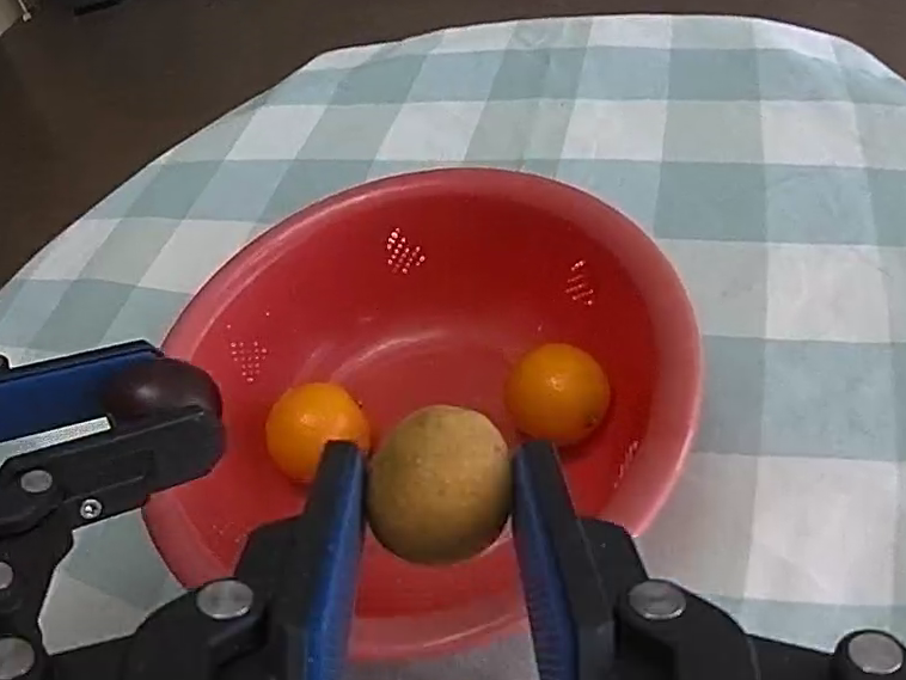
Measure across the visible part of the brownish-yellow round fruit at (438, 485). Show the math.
Physical size ≈ 2.6 cm
Endpoints: (438, 405), (438, 564)
Size in the image = 564 - 405 = 159 px
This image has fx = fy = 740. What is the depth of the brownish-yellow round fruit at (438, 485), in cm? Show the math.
Depth = focal length * physical size / size in the image = 740 * 2.6 / 159 = 12.1 cm
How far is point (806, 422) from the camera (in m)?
0.243
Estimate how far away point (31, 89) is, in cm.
200.8
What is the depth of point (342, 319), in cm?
31.4
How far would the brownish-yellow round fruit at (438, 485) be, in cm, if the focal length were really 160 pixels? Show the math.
Depth = focal length * physical size / size in the image = 160 * 2.6 / 159 = 2.6 cm
